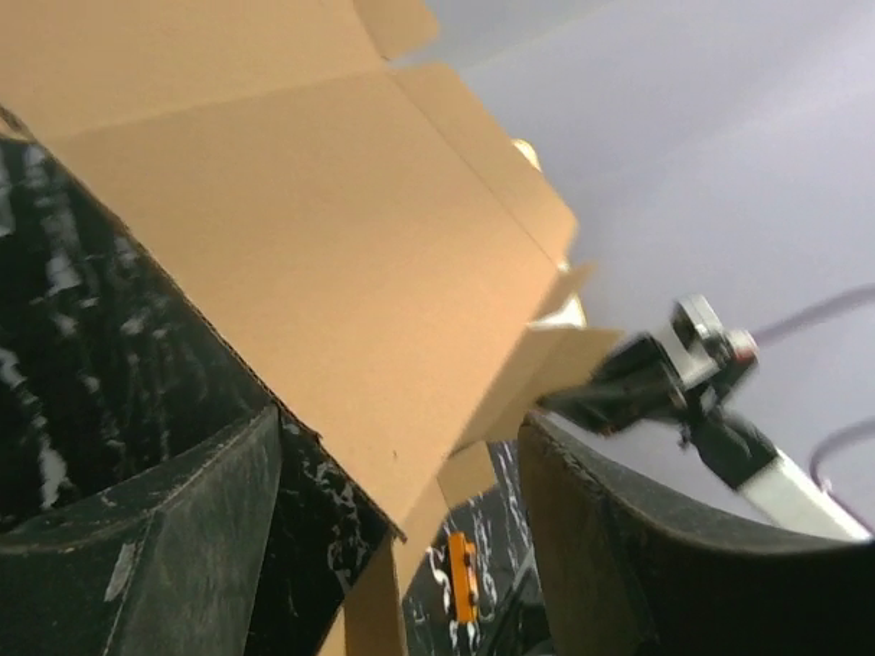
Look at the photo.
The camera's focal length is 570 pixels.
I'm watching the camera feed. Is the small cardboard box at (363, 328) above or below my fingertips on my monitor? In the frame, the small cardboard box at (363, 328) is above the fingertips.
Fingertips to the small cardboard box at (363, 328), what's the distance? Measured at the fingertips, my distance to the small cardboard box at (363, 328) is 11 centimeters.
